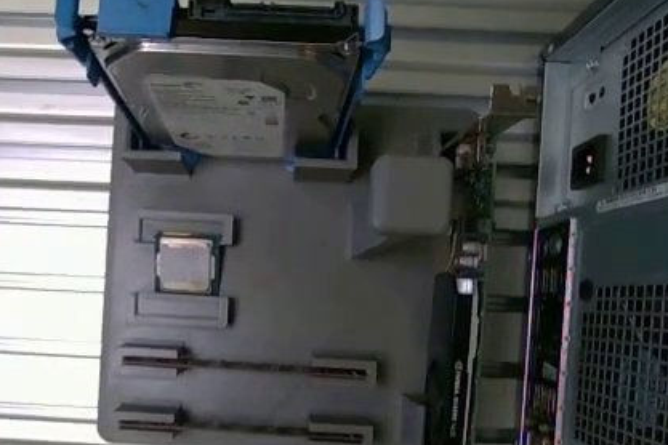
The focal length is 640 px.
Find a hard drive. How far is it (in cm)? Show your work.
Pixel: (212, 77)
Edge pixels: (85, 67), (363, 86)
Size in the image = √((363 - 85)² + (86 - 67)²) = 279 px
Real size ≈ 11.0 cm
Distance = focal length × real size / size in the image = 640 × 11.0 / 279 = 25.2 cm
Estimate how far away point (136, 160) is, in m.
0.339
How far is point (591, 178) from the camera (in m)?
0.329
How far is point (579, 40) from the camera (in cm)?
33.2
